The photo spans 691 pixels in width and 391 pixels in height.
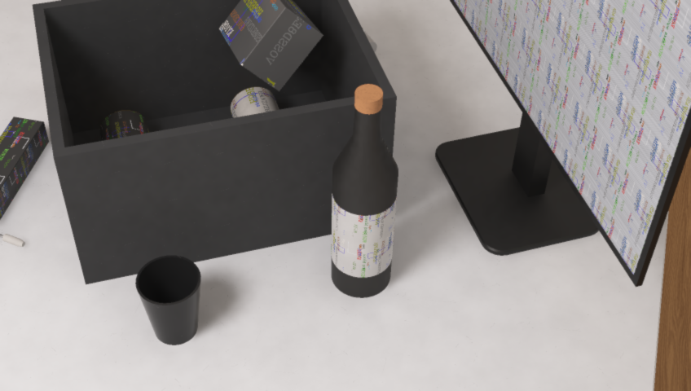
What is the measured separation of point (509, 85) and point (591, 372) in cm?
39.1

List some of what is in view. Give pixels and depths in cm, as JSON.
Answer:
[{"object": "monitor", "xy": [588, 119], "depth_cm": 116.5}, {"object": "plug", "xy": [12, 240], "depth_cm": 133.4}]

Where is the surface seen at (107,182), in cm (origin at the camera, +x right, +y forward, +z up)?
(-27.4, 118.7, 1.5)

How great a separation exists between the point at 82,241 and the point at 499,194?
21.89 inches

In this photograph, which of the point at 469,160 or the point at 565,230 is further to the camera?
the point at 469,160

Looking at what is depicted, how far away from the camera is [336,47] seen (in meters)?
1.42

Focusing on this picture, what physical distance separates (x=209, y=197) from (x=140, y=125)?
225mm

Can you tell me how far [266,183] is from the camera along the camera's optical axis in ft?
4.14

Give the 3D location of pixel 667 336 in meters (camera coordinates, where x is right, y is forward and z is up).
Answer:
(0.655, 2.095, -0.287)

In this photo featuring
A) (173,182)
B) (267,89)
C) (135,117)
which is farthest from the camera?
(267,89)

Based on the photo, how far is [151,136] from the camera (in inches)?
45.93

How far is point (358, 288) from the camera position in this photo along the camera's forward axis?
4.189 ft

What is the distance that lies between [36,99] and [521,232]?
0.74 metres

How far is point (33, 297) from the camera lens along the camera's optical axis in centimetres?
128.0

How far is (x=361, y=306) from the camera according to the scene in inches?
50.40

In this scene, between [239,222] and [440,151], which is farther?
[440,151]

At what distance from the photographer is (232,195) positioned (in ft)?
4.13

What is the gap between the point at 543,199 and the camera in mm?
1402
